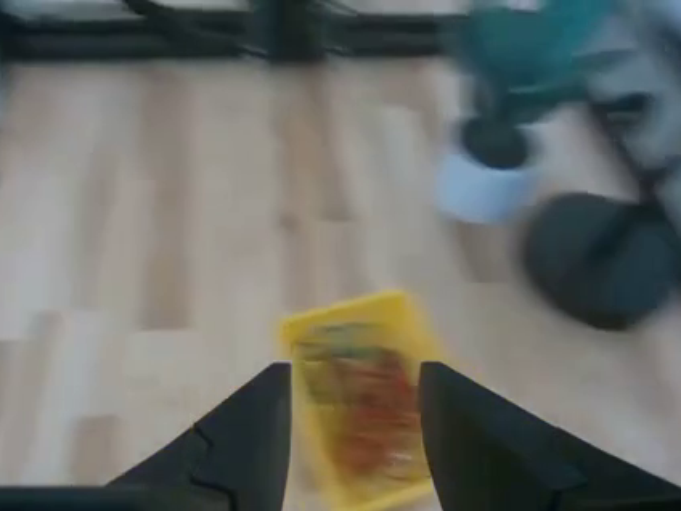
Compute the distance between the fingertips and the white plant pot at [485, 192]. (in centimeters) Tell me briefly.
My estimate: 44.7 cm.
how much do we shift the wrist sideways to center the fingers on the yellow bin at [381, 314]
(in centimeters) Tell me briefly.
4.9 cm right, more or less.
Depth reading at the yellow bin (centimeters)? Tell me briefly.
It's about 43.3 cm away.
